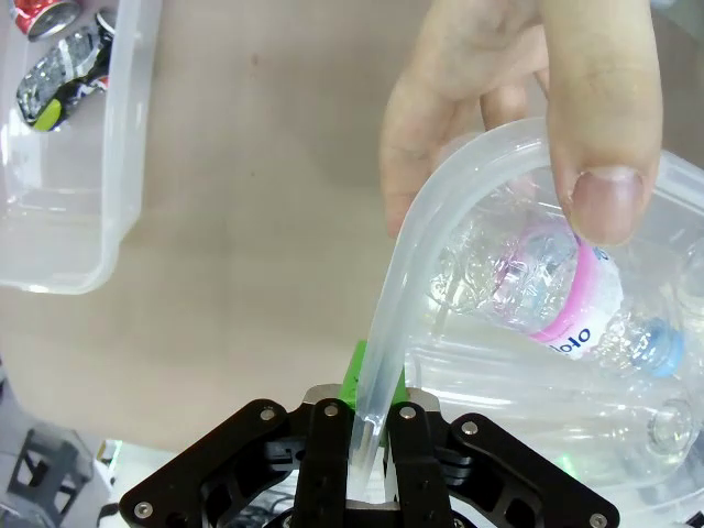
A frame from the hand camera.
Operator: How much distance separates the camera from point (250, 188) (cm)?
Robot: 31.0cm
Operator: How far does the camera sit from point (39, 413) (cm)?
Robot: 38.6cm
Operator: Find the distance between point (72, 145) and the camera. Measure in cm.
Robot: 27.7cm
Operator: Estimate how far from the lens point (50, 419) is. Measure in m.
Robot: 0.390m
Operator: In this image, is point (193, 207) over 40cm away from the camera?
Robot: Nope
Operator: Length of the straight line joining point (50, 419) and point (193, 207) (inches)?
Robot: 14.7in
